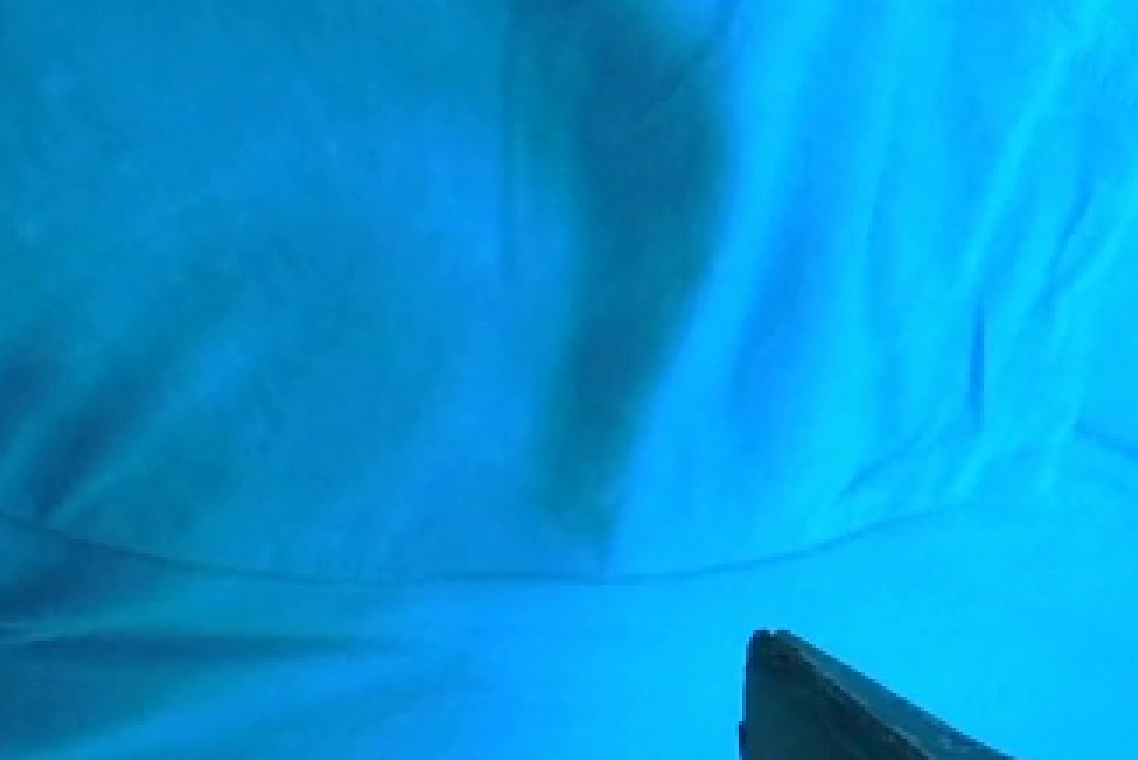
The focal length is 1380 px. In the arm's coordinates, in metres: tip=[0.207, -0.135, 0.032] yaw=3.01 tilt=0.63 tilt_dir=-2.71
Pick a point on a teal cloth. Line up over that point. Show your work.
Teal cloth: at (390, 201)
Spot straight below the gripper: (257, 559)
Gap right in the image ≈ 0.021 m
Gap up in the image ≈ 0.040 m
Image right, in the arm's axes = (cos(yaw), sin(yaw)) = (cos(3.01), sin(3.01)) = (-0.991, 0.131)
Image up, in the arm's axes = (-sin(yaw), cos(yaw)) = (-0.131, -0.991)
Move = gap right × image right + gap up × image up = 0.021 × (-0.991, 0.131) + 0.040 × (-0.131, -0.991) = (-0.026, -0.037) m
Goal = tip + move = (0.207, -0.135) + (-0.026, -0.037) = (0.181, -0.172) m
Length of the move = √((-0.026)² + (-0.037)²) = 0.045 m
Lined up already (within 0.02 m)? 0.045 ≥ 0.02, so no
